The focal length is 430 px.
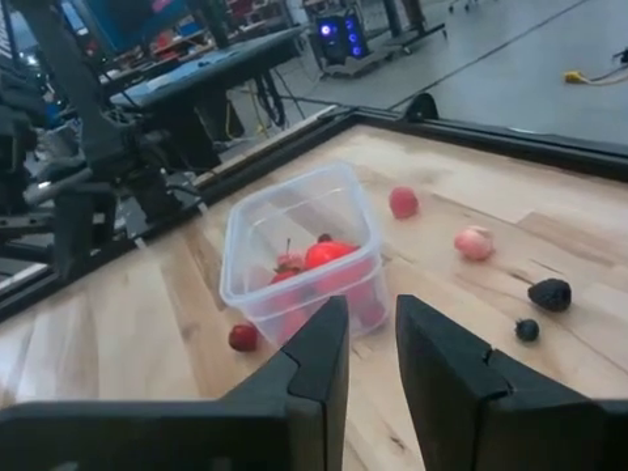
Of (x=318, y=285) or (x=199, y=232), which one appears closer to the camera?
(x=318, y=285)

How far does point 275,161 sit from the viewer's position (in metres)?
0.727

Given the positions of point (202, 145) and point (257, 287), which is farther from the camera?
point (202, 145)

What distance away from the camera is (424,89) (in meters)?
3.363

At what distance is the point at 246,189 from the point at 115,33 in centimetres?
84.6

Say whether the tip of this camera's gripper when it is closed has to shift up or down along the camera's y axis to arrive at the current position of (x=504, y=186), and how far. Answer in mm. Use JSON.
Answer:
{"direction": "up", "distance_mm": 70}

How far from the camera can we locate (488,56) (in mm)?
3487

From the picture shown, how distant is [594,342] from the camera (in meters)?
0.258

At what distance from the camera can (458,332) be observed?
0.081 meters

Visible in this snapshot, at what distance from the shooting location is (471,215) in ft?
1.355

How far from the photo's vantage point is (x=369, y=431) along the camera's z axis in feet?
0.879

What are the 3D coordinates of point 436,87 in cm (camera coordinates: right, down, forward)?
(98.1, -118.7, 336.1)

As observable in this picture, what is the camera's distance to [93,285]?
1.999 feet

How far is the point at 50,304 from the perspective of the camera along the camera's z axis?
614 millimetres

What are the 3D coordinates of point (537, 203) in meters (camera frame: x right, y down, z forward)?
(0.210, -0.030, 0.390)

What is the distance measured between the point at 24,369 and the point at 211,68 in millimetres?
784

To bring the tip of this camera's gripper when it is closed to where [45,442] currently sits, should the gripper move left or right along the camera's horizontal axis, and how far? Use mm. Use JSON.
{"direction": "left", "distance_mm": 38}

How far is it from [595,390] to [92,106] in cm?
62.8

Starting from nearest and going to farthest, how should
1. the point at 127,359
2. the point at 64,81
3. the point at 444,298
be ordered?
the point at 444,298 < the point at 127,359 < the point at 64,81

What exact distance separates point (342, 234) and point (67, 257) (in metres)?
0.251

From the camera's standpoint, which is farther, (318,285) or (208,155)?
(208,155)

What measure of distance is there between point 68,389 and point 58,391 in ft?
0.041

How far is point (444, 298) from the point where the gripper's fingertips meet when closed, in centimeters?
24.8

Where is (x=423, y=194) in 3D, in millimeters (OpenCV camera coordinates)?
(125, -47, 481)

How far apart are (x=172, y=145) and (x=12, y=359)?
2.056ft

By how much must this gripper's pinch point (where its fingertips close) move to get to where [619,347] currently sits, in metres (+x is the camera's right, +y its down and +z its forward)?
(0.171, 0.049, 0.140)

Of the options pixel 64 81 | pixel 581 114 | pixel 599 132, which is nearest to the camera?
pixel 64 81
